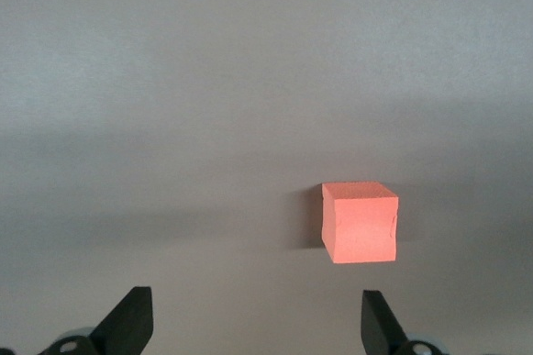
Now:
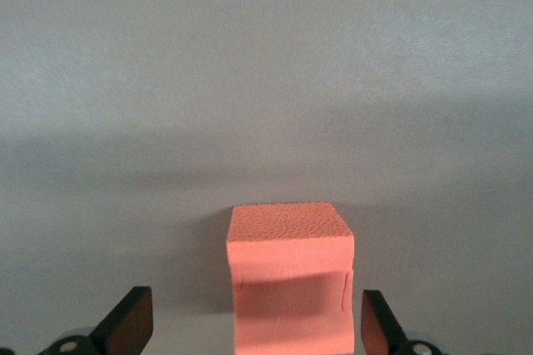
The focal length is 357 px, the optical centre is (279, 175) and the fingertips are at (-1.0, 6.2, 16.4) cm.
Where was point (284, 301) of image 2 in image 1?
[361, 231]
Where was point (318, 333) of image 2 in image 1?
[378, 249]
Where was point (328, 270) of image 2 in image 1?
[383, 215]
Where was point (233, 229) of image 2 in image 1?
[332, 194]
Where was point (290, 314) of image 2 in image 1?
[363, 238]
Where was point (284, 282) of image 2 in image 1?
[361, 221]
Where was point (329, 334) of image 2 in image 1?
[383, 249]
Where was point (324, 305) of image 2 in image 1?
[381, 234]
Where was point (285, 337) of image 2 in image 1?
[361, 250]
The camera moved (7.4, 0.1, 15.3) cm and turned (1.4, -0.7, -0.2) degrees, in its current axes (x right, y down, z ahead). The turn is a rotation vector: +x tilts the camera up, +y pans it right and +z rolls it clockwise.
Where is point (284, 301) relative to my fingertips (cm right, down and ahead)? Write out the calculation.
Match in image 1: (361, 231)
Lens distortion: small
Corrected for the turn = (361, 231) rotated by (-1.4, 0.7, 0.2) degrees = (366, 240)
Shift in x = 366 - 284 = 82 px
Pixels from centre = 366 - 279 = 87 px
Depth = (focal length · move right - pixels from centre · move ahead) / shift = (357 · 7.4 - 87 · 15.3) / 82 = (2641.8 - 1331.1) / 82 = 1310.7 / 82 = 16.0 cm
Right of the camera = (x - centre x) · depth / focal length = (284 - 279) · 16.0 / 357 = 0.2 cm
Down from the camera = (y - centre y) · depth / focal length = (301 - 175) · 16.0 / 357 = 5.6 cm
Offset = (right, down, depth) - fingertips = (0.2, 5.6, 16.0) - (-1.0, 6.2, 16.4) = (1.2, -0.6, -0.4) cm
If I closed now, would that point be between the fingertips? yes
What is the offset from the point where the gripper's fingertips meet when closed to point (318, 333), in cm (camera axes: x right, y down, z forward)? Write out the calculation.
Match in image 1: (378, 249)
Lens distortion: small
Corrected for the turn = (378, 249) rotated by (-1.4, 0.7, 0.2) degrees = (383, 259)
Shift in y = 259 - 333 = -74 px
Pixels from centre = 259 - 175 = 84 px
Depth = (focal length · move down - pixels from centre · move ahead) / shift = (357 · 0.1 - 84 · 15.3) / (-74) = (35.7 - 1285.2) / (-74) = -1249.5 / (-74) = 16.9 cm
Right of the camera = (x - centre x) · depth / focal length = (318 - 279) · 16.9 / 357 = 1.8 cm
Down from the camera = (y - centre y) · depth / focal length = (333 - 175) · 16.9 / 357 = 7.5 cm
Offset = (right, down, depth) - fingertips = (1.8, 7.5, 16.9) - (-1.0, 6.2, 16.4) = (2.8, 1.3, 0.5) cm
If I closed now, would that point be between the fingertips? maybe
